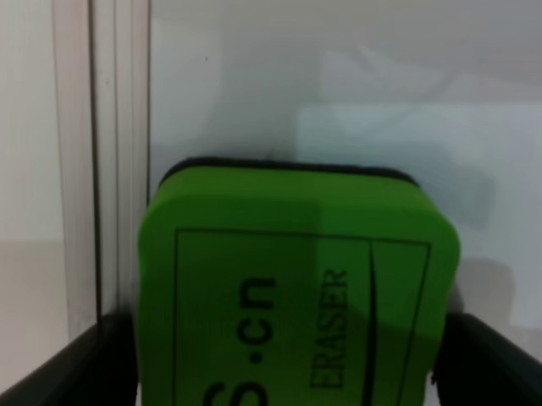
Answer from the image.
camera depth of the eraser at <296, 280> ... 0.098 metres
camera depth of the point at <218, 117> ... 0.109 metres
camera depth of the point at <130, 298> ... 0.126 metres
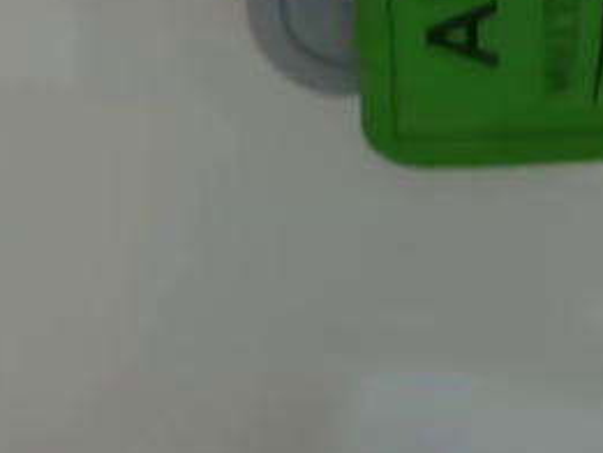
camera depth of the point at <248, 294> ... 0.298 metres
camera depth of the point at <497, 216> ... 0.284 metres
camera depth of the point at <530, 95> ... 0.242 metres
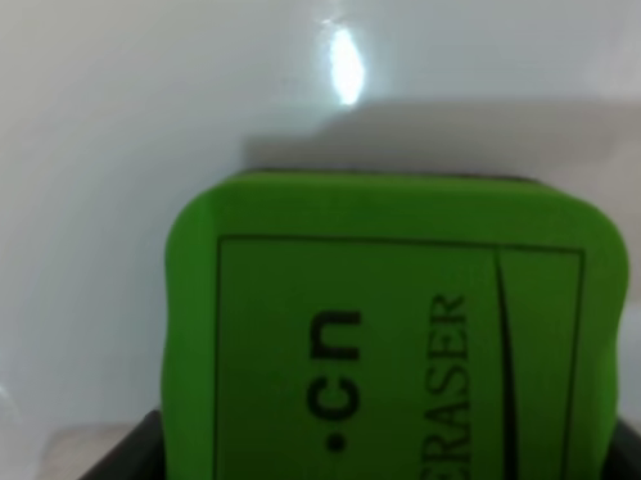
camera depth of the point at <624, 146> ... 0.108 metres
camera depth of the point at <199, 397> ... 0.088 metres
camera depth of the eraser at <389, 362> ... 0.087 metres
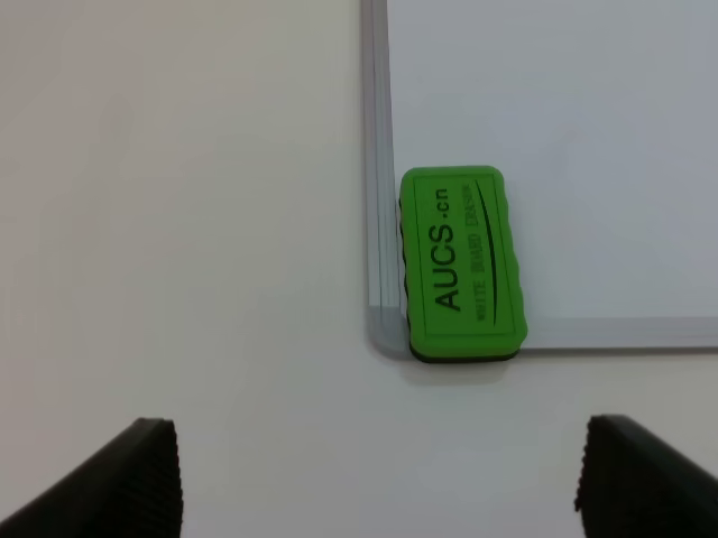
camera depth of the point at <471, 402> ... 0.358 metres
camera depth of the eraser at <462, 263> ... 0.361 metres
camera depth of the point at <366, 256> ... 0.392 metres
